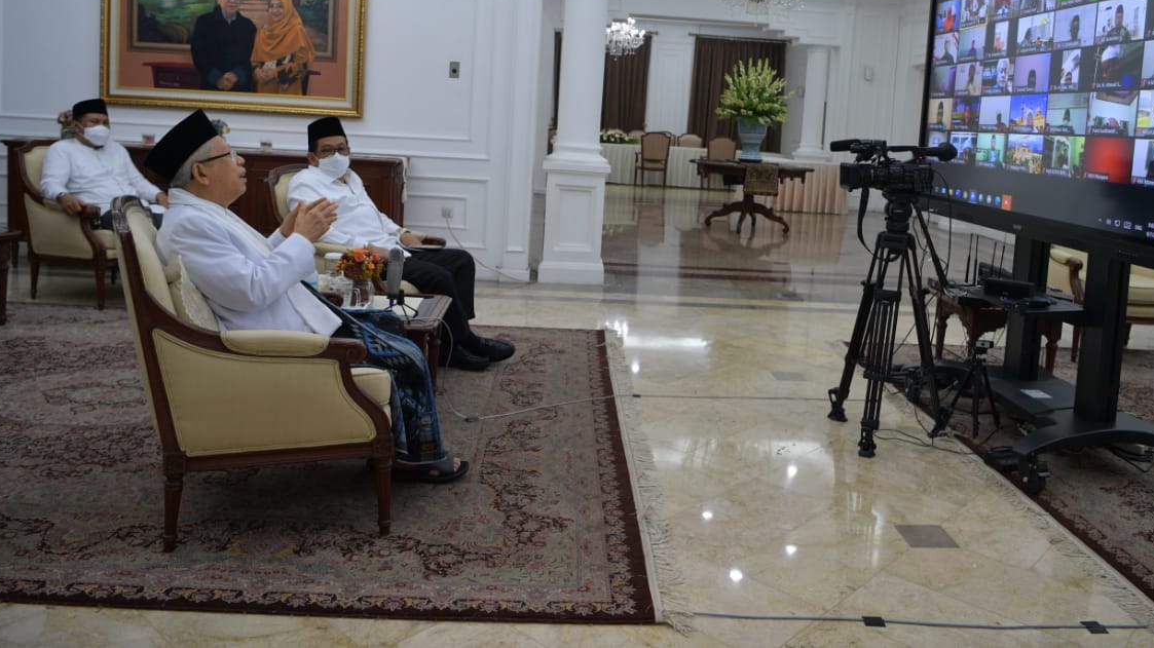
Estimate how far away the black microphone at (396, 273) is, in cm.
376.0
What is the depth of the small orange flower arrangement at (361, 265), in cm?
358.0
